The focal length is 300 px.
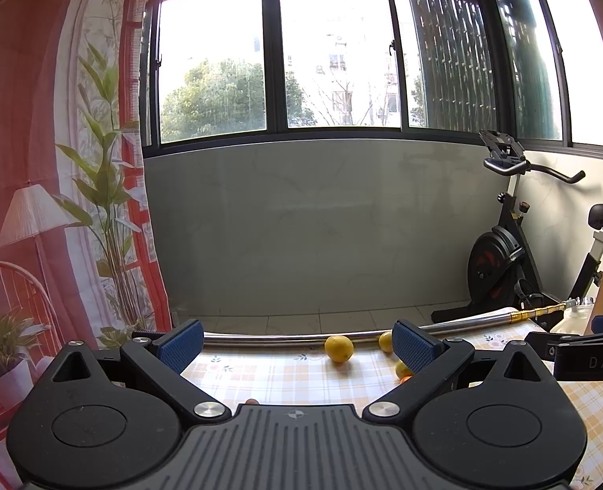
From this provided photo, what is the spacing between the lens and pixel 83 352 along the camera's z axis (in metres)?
0.07

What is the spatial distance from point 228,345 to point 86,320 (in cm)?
45.3

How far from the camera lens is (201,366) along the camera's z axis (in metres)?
0.57

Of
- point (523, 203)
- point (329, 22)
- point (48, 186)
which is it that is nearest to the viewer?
point (48, 186)

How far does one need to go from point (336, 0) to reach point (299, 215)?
1.37m

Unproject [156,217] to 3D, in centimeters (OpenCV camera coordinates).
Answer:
(-83.4, -16.1, 157.0)

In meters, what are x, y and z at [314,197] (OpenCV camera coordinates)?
(0.070, -0.247, 1.537)

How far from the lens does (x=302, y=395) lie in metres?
0.49

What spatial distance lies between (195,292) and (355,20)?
1918 mm

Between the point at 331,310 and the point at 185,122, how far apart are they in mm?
1420

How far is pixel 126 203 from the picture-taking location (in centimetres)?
85.1

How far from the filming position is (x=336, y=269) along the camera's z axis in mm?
1643

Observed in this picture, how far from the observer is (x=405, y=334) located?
0.397 ft

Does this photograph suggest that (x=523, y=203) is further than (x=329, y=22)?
No

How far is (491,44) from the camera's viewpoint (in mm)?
1341

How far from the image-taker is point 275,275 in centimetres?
165.8

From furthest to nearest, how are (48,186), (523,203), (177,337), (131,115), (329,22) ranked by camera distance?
(329,22) → (523,203) → (131,115) → (48,186) → (177,337)

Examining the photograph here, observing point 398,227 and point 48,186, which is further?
point 398,227

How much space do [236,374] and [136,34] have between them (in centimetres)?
116.3

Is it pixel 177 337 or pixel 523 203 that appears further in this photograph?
pixel 523 203

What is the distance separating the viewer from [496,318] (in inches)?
24.26

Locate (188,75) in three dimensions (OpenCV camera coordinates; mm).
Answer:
(-674, -1031, 1490)

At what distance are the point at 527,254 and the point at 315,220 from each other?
1080 mm
